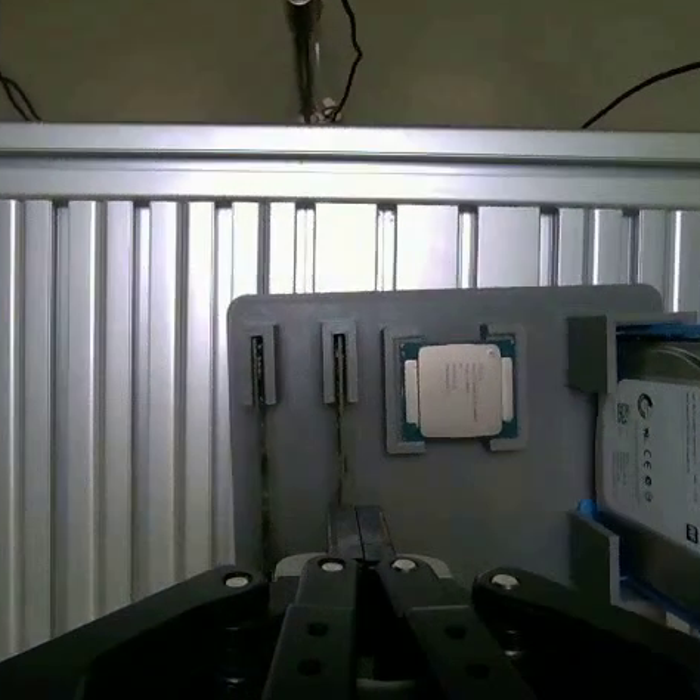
1. Would a 2 cm slot accommodate the square silver processor chip @ 458,374 widthwise?
A: No
B: Yes
A
2. Please give distance of the hard drive @ 690,420 from the square silver processor chip @ 458,374.
A: 9 cm
B: 19 cm
C: 6 cm
D: 13 cm
A
3. Who is nearer to the camera, the square silver processor chip @ 458,374 or the hard drive @ 690,420?
A: the hard drive
B: the square silver processor chip
A
